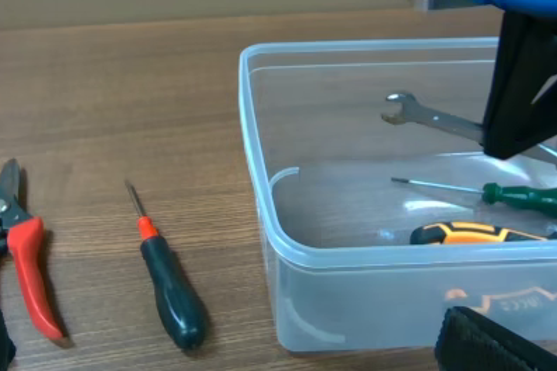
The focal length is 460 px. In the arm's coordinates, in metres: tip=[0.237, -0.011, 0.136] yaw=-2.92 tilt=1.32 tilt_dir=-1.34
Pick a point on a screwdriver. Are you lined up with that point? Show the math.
Screwdriver: pixel (180, 307)
Where the gripper would land, going straight down: below the image
Error right in the image ≈ -0.027 m
Error up in the image ≈ 0.090 m
Image right, in the arm's axes = (cos(yaw), sin(yaw)) = (cos(-2.92), sin(-2.92)) = (-0.976, -0.220)
Image up, in the arm's axes = (-sin(yaw), cos(yaw)) = (0.220, -0.976)
Move = error right × image right + error up × image up = -0.027 × (-0.976, -0.220) + 0.090 × (0.220, -0.976) = (0.046, -0.082) m
Goal = tip + move = (0.237, -0.011) + (0.046, -0.082) = (0.283, -0.093) m
Length of the move = √(0.046² + (-0.082)²) = 0.094 m
Lined up (within 0.02 m)? 0.094 ≥ 0.02, so no
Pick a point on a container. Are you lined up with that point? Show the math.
Container: pixel (364, 287)
Where the gripper would land, going straight down: below the image
Error right in the image ≈ 0.057 m
Error up in the image ≈ 0.063 m
Image right, in the arm's axes = (cos(yaw), sin(yaw)) = (cos(-2.92), sin(-2.92)) = (-0.976, -0.220)
Image up, in the arm's axes = (-sin(yaw), cos(yaw)) = (0.220, -0.976)
Move = error right × image right + error up × image up = 0.057 × (-0.976, -0.220) + 0.063 × (0.220, -0.976) = (-0.042, -0.074) m
Goal = tip + move = (0.237, -0.011) + (-0.042, -0.074) = (0.195, -0.085) m
Length of the move = √((-0.042)² + (-0.074)²) = 0.085 m
Lined up (within 0.02 m)? 0.085 ≥ 0.02, so no
